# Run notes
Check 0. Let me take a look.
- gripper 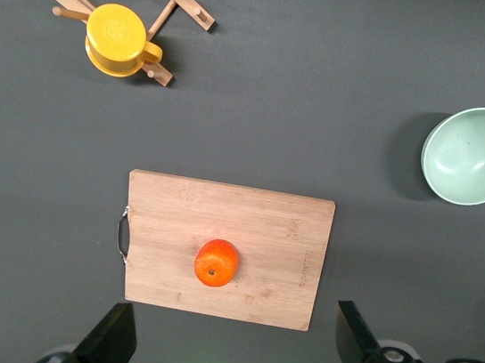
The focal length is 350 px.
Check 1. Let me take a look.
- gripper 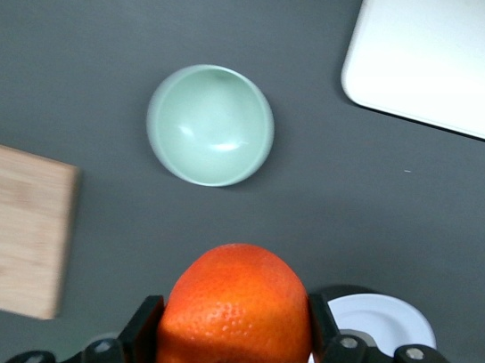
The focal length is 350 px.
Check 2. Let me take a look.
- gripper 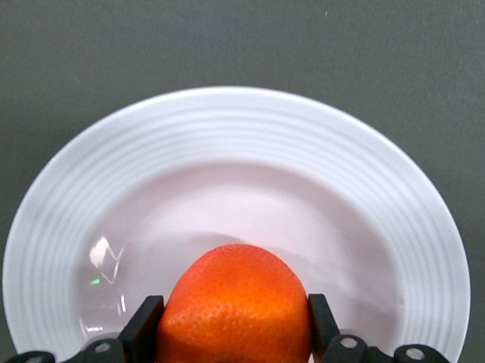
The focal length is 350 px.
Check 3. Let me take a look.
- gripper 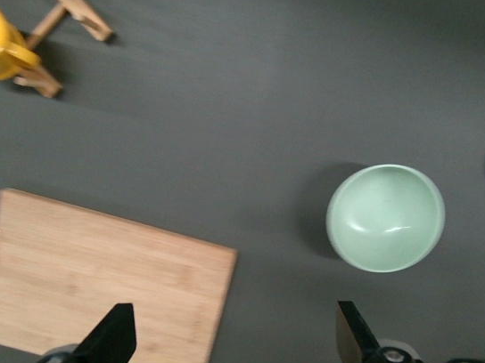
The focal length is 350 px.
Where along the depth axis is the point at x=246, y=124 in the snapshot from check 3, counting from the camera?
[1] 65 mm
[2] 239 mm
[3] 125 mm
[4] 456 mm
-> [4] 456 mm
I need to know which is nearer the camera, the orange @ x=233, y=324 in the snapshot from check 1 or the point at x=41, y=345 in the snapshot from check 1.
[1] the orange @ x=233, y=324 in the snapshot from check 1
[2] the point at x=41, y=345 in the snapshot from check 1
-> [1] the orange @ x=233, y=324 in the snapshot from check 1
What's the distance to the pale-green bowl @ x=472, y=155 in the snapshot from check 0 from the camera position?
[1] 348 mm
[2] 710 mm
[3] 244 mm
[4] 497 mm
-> [4] 497 mm
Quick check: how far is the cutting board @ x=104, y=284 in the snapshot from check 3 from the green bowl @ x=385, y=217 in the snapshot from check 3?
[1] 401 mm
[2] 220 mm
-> [1] 401 mm
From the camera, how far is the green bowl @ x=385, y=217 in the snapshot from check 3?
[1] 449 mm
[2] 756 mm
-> [1] 449 mm
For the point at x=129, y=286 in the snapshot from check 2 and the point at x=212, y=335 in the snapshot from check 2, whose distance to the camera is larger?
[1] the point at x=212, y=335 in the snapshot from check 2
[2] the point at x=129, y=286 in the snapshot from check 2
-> [2] the point at x=129, y=286 in the snapshot from check 2
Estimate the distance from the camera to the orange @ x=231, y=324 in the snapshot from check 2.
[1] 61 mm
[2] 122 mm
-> [2] 122 mm
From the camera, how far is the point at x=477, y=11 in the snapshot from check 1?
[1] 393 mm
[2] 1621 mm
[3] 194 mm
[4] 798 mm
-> [1] 393 mm
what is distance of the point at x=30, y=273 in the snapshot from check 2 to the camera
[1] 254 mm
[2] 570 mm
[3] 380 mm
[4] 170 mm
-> [4] 170 mm
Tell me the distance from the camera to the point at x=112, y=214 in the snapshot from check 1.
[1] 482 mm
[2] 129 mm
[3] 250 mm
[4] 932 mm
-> [1] 482 mm
